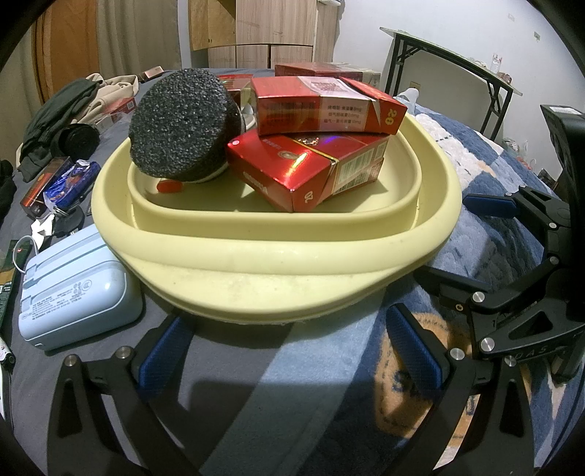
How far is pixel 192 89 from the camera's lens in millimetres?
87

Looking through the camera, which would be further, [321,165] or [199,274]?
[321,165]

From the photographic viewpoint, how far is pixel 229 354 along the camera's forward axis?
0.09 meters

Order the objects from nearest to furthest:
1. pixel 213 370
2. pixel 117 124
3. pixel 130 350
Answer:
1. pixel 130 350
2. pixel 213 370
3. pixel 117 124

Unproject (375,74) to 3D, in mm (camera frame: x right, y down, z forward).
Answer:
(85, -165, 157)

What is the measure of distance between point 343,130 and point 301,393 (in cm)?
13.1

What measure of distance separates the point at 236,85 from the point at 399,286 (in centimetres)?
18.8

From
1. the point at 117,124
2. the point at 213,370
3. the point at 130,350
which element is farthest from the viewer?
the point at 117,124

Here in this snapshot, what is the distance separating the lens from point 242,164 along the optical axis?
10.3cm

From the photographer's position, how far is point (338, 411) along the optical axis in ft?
0.24

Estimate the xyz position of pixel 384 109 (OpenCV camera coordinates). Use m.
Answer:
(0.053, -0.075, 0.099)

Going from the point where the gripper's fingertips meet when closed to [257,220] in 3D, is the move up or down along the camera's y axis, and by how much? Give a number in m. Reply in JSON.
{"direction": "up", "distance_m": 0.044}

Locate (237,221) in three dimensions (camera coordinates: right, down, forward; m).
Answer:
(-0.020, -0.009, 0.088)

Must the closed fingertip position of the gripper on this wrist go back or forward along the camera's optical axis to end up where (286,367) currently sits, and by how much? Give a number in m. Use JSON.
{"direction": "back", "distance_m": 0.046}

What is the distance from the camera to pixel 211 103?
0.297 feet

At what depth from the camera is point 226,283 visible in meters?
0.07

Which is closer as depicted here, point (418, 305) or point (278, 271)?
point (278, 271)

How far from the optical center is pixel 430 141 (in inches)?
4.93

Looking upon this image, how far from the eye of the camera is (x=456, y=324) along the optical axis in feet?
0.31

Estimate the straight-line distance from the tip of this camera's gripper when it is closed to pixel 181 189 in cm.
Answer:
10.4

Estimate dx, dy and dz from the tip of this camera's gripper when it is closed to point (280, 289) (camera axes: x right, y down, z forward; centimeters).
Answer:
(-0.2, -2.1, -6.3)

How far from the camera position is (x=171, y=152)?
3.77 inches

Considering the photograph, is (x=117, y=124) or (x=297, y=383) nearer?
(x=297, y=383)

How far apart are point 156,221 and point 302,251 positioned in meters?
0.07

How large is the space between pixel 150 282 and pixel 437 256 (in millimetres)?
160

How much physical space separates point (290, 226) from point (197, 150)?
0.197 ft

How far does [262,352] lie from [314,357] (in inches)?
0.89
